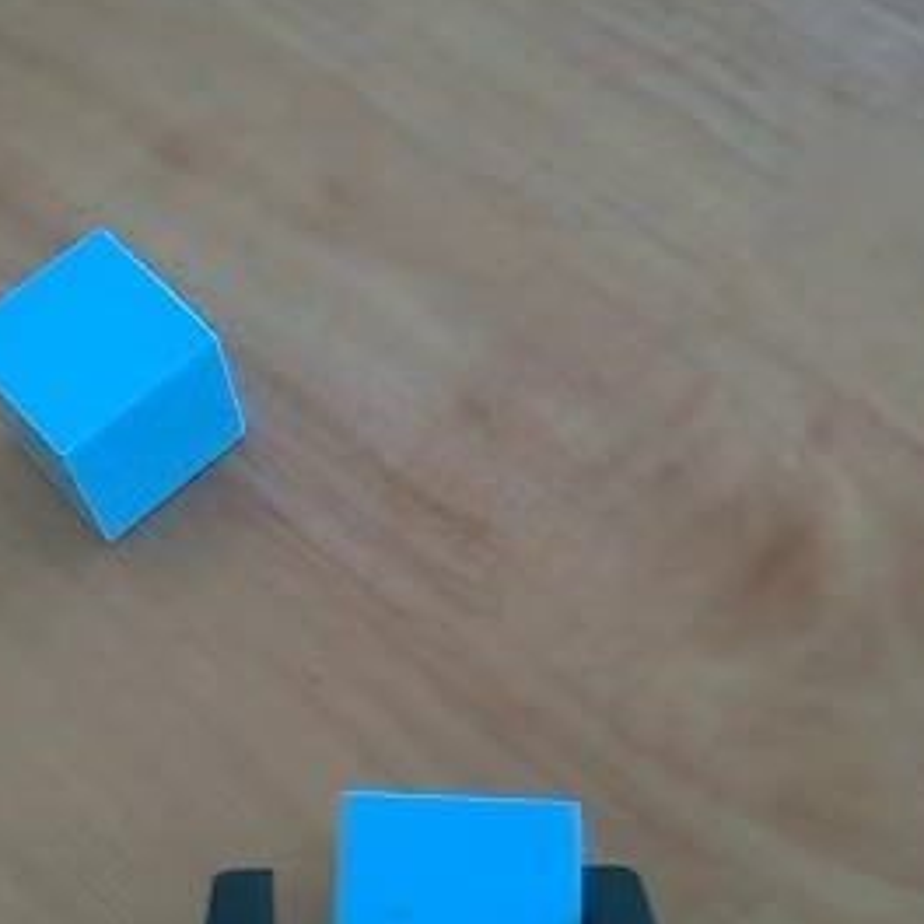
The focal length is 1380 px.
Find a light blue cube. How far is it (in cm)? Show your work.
Pixel: (113, 379)
Edge pixels: (29, 276), (190, 479)
Size in the image = sqrt((190 - 29)^2 + (479 - 276)^2) = 259 px
Actual size: about 4.1 cm
Depth = focal length * actual size / size in the image = 1380 * 4.1 / 259 = 21.8 cm
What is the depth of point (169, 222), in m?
0.254
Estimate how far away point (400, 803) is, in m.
0.173
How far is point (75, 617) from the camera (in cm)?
22.3
